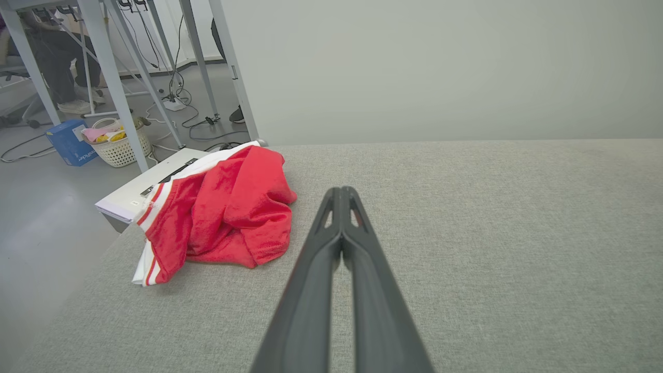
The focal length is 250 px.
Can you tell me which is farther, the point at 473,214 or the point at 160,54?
the point at 160,54

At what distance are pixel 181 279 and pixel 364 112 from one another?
0.509m

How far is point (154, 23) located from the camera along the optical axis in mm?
1928

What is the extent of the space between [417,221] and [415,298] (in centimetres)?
8.5

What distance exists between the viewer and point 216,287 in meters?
0.238

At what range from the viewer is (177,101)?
1.658 m

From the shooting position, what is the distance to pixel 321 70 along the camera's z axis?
1.885 ft

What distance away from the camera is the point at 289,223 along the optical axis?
0.263 m

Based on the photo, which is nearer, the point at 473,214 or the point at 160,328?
the point at 160,328

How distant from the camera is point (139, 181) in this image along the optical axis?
72.2 cm

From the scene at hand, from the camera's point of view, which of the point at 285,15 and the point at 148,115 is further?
the point at 148,115

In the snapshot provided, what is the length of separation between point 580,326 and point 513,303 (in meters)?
0.048

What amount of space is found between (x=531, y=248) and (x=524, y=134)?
471mm

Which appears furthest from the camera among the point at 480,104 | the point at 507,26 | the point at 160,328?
the point at 480,104

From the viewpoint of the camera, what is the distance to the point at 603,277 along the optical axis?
0.206 metres

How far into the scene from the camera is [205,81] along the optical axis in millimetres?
1310

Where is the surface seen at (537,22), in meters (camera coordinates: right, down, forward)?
(0.385, -0.290, 0.452)

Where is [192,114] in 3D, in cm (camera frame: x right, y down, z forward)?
(-85.5, -39.0, 154.5)

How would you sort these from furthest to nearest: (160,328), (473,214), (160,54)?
1. (160,54)
2. (473,214)
3. (160,328)

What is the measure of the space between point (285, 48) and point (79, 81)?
1979 millimetres

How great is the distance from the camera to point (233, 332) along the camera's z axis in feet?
0.674

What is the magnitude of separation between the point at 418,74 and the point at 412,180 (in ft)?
1.059

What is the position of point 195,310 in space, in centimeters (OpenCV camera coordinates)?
(-12.3, 12.0, 22.4)
